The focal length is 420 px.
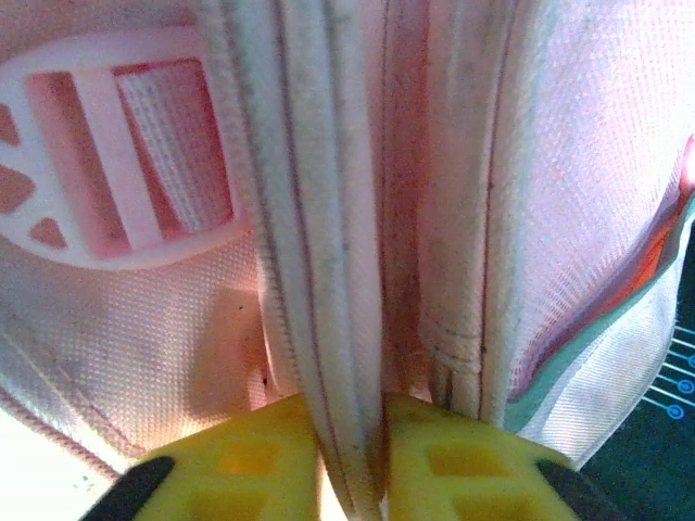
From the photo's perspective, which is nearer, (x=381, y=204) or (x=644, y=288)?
(x=381, y=204)

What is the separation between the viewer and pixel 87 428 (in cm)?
8.5

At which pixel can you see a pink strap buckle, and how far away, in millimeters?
[130,163], 67 millimeters

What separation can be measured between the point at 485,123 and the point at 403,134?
1.4cm

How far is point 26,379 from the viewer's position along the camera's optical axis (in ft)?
0.256

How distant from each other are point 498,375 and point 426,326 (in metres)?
0.016

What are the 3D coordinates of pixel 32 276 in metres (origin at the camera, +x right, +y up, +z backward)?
(-0.057, -0.003, -0.075)

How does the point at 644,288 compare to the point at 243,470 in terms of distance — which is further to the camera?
the point at 644,288

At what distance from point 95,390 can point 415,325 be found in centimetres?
6.6

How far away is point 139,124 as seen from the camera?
64 mm

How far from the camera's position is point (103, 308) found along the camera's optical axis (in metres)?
0.080

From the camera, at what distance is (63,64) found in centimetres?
6.0

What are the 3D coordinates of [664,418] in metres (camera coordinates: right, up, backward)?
(0.425, -0.213, -0.561)

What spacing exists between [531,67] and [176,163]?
56 millimetres

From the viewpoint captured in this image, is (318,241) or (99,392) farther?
(99,392)

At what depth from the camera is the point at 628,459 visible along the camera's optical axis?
56.6cm

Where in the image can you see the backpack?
(565, 163)

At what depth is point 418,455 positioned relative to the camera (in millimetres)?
65

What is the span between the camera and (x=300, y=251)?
6.3 centimetres
